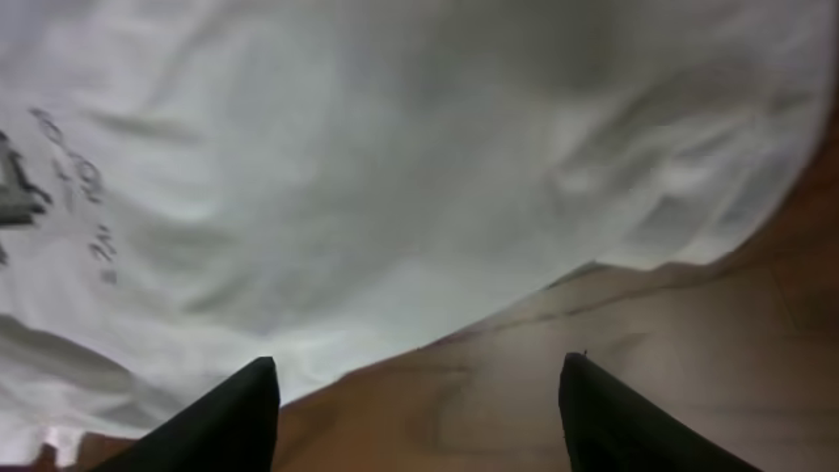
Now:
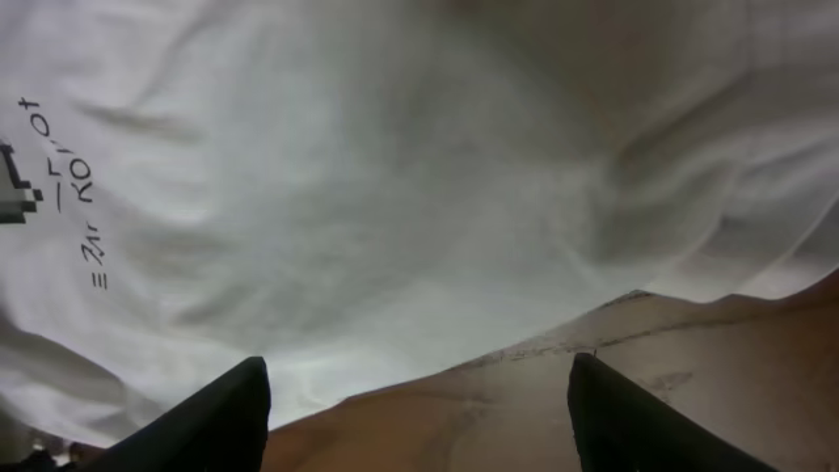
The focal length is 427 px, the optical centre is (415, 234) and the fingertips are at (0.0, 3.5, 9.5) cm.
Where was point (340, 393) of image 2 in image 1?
[338, 370]
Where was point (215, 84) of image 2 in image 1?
[215, 91]
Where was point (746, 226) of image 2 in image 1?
[680, 202]
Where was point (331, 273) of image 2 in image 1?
[325, 259]
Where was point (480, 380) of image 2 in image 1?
[463, 350]
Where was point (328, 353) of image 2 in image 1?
[325, 332]
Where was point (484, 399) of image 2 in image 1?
[468, 368]
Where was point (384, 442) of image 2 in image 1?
[380, 413]
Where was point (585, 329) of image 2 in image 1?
[553, 301]
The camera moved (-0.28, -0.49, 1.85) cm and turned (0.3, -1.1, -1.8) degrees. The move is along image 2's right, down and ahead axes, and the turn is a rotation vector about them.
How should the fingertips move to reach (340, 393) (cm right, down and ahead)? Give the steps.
In image 1: (338, 370)
Lens distortion: small
Without the rotation = (338, 370) rotated by (-0.3, 1.1, 1.8) degrees = (342, 370)
Shift in y = 370 - 393 = -23 px
Pixels from centre = 370 - 234 = 136 px
Depth = (focal length * move down - pixels from centre * move ahead) / shift = (427 * (-0.49) - 136 * 1.85) / (-23) = (-209.23 - 251.6) / (-23) = -460.83 / (-23) = 20.0 cm
Right of the camera = (x - centre x) * depth / focal length = (340 - 415) * 20.0 / 427 = -3.5 cm
Down from the camera = (y - centre y) * depth / focal length = (393 - 234) * 20.0 / 427 = 7.4 cm
Offset = (right, down, depth) - fingertips = (-3.5, 7.4, 20.0) - (0.0, 3.5, 9.5) = (-3.5, 3.9, 10.5) cm
If I closed now, would that point be between the fingertips? no
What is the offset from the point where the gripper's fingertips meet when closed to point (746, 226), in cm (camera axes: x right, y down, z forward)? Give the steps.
In image 1: (680, 202)
Lens distortion: small
Without the rotation = (680, 202) rotated by (-0.3, 1.1, 1.8) degrees = (692, 212)
Shift in x = 692 - 746 = -54 px
Pixels from centre = 692 - 415 = 277 px
Depth = (focal length * move right - pixels from centre * move ahead) / shift = (427 * (-0.28) - 277 * 1.85) / (-54) = (-119.56 - 512.45) / (-54) = -632.01 / (-54) = 11.7 cm
Right of the camera = (x - centre x) * depth / focal length = (746 - 415) * 11.7 / 427 = 9.1 cm
Down from the camera = (y - centre y) * depth / focal length = (226 - 234) * 11.7 / 427 = -0.2 cm
Offset = (right, down, depth) - fingertips = (9.1, -0.2, 11.7) - (0.0, 3.5, 9.5) = (9.1, -3.7, 2.2) cm
If I closed now, would that point be between the fingertips? no
